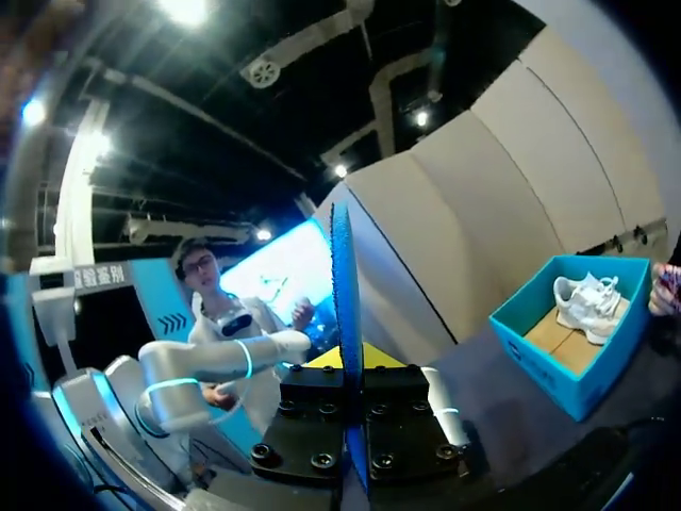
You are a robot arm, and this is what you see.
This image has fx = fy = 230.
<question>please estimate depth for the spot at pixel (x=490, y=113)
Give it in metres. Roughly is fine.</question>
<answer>1.47 m</answer>
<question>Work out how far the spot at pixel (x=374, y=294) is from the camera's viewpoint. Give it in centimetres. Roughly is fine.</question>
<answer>190 cm</answer>
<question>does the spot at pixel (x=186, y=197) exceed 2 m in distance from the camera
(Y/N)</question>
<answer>Y</answer>
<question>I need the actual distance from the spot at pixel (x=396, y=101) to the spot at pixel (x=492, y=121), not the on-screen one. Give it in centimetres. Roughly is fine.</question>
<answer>356 cm</answer>
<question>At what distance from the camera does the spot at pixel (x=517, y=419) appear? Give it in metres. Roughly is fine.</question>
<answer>0.28 m</answer>
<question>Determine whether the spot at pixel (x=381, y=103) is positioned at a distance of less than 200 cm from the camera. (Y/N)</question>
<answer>N</answer>
